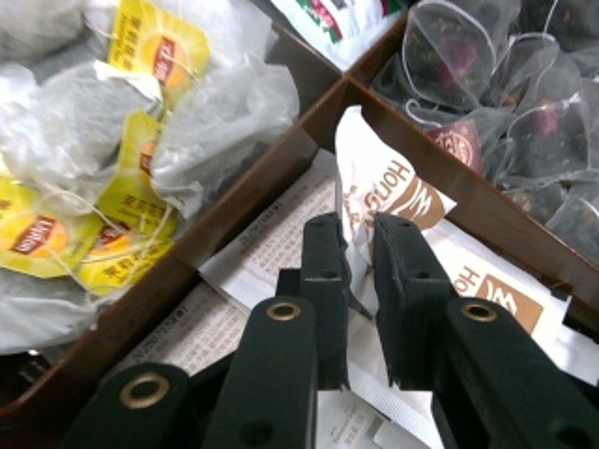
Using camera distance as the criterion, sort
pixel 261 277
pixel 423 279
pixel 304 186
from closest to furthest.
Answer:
pixel 423 279
pixel 261 277
pixel 304 186

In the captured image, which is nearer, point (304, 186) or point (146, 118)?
point (146, 118)

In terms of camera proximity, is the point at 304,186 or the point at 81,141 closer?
the point at 81,141

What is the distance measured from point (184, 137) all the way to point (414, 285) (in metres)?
0.072

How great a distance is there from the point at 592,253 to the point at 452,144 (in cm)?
5.7

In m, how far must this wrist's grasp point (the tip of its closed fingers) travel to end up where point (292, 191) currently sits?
0.043

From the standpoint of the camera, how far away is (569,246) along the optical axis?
0.425 feet

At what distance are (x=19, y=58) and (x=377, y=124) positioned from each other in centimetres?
11.3

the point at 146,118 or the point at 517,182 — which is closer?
the point at 146,118

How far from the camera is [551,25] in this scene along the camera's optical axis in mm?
157

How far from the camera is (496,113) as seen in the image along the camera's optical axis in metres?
0.142

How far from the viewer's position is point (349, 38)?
137mm

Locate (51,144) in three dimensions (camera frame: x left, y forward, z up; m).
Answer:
(0.060, 0.101, 0.019)

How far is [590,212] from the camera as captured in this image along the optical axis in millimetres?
134

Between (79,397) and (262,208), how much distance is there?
3.03 inches

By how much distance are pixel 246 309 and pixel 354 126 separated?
63 millimetres

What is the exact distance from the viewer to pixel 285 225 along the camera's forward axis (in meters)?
0.137

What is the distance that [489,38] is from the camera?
144 mm

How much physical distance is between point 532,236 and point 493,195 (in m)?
0.019

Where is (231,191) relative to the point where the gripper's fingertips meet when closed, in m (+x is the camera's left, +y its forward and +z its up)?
(0.034, 0.004, 0.017)

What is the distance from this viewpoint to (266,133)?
0.391 ft

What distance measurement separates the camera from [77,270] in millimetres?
108

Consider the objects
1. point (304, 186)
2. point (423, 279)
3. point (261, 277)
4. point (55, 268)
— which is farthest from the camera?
point (304, 186)

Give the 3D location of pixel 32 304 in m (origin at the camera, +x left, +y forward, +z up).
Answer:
(0.057, 0.089, -0.017)

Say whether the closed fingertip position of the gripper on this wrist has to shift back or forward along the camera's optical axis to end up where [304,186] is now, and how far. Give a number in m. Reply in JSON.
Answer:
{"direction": "forward", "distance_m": 0.036}

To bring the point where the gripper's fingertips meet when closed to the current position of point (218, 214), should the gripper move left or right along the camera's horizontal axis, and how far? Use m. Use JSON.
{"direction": "left", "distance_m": 0.038}

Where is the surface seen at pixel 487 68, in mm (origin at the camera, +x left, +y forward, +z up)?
(-69, 145, 57)
